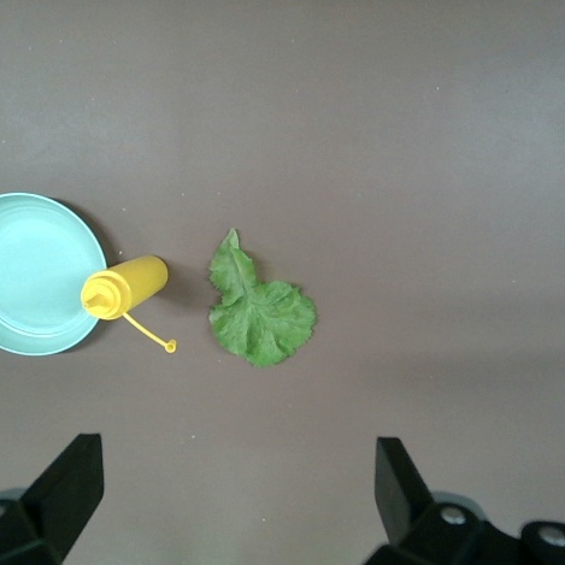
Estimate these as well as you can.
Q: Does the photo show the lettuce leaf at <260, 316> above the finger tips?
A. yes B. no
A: A.
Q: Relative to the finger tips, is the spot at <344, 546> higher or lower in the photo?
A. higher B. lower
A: B.
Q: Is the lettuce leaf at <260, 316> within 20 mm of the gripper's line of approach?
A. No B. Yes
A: A.
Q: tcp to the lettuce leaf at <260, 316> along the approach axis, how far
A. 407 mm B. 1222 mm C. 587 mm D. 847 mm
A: A.
